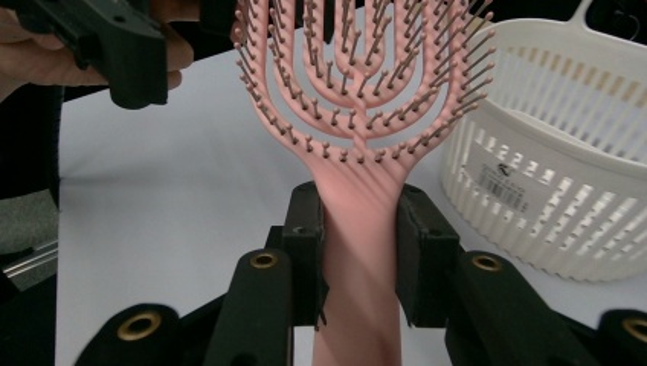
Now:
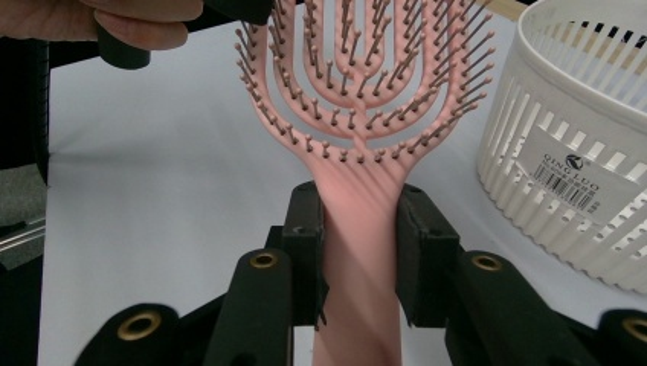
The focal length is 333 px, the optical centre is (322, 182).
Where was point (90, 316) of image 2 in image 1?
[101, 319]
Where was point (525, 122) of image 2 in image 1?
[469, 139]
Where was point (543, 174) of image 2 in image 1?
[484, 181]
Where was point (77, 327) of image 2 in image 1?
[89, 329]
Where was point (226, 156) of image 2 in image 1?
[219, 175]
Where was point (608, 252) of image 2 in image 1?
[542, 245]
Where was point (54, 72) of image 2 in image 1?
[63, 104]
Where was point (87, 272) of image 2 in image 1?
[97, 282]
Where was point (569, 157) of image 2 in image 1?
[500, 166]
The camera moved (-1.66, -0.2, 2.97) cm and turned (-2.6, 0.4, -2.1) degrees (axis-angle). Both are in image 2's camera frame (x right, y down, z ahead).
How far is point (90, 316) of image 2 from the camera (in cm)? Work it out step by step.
In image 1: (101, 319)
Lens distortion: small
With the camera's turn undone = (101, 319) rotated by (2.6, -0.4, 2.1) degrees = (97, 294)
Disparity in y = 294 - 316 = -22 px
Pixels from centre = 294 - 182 = 112 px
Depth = (focal length * move down - pixels from centre * move ahead) / disparity = (333 * (-0.2) - 112 * 2.97) / (-22) = (-66.6 - 332.64) / (-22) = -399.24 / (-22) = 18.1 cm
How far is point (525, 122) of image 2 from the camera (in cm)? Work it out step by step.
In image 1: (469, 139)
Lens distortion: small
With the camera's turn undone = (469, 139) rotated by (2.6, -0.4, 2.1) degrees = (469, 129)
Disparity in x = 469 - 525 = -56 px
Pixels from centre = 469 - 322 = 147 px
Depth = (focal length * move right - pixels from centre * move ahead) / disparity = (333 * (-1.66) - 147 * 2.97) / (-56) = (-552.78 - 436.59) / (-56) = -989.37 / (-56) = 17.7 cm
